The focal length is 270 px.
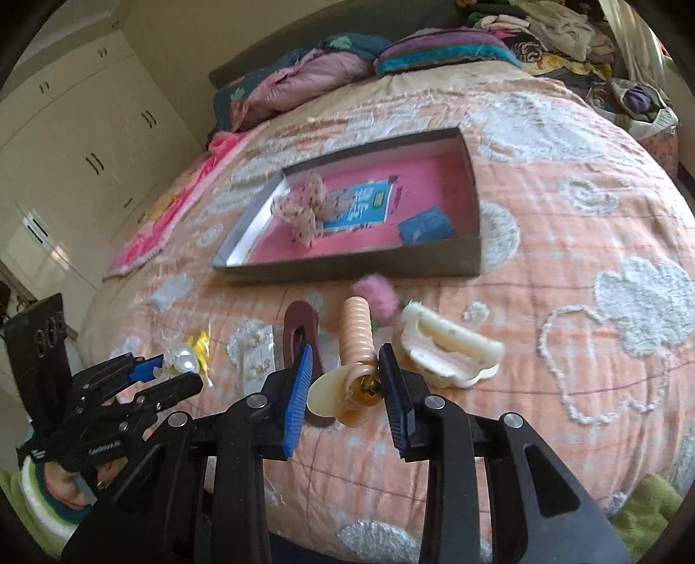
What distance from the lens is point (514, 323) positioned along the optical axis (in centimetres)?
16.2

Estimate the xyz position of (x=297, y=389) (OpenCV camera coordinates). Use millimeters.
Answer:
(-17, 38, 90)

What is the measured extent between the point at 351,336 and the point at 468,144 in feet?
1.118

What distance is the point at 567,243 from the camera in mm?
170

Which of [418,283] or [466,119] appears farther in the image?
[466,119]

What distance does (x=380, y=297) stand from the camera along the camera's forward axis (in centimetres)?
19.4

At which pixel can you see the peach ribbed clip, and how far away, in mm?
[357, 334], 131 mm

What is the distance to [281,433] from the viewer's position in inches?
2.66

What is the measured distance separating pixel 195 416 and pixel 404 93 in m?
0.798

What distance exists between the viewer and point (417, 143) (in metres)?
0.326

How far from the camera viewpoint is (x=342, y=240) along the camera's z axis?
286 millimetres

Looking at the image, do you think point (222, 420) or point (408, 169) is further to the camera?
point (408, 169)

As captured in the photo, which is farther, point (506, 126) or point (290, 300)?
point (506, 126)

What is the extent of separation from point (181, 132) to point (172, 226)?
2441mm

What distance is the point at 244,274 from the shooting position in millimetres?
289

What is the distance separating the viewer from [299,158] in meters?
0.525

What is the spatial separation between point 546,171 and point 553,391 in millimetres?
250

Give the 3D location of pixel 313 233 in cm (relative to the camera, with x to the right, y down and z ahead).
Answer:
(-3.6, -5.8, 29.5)
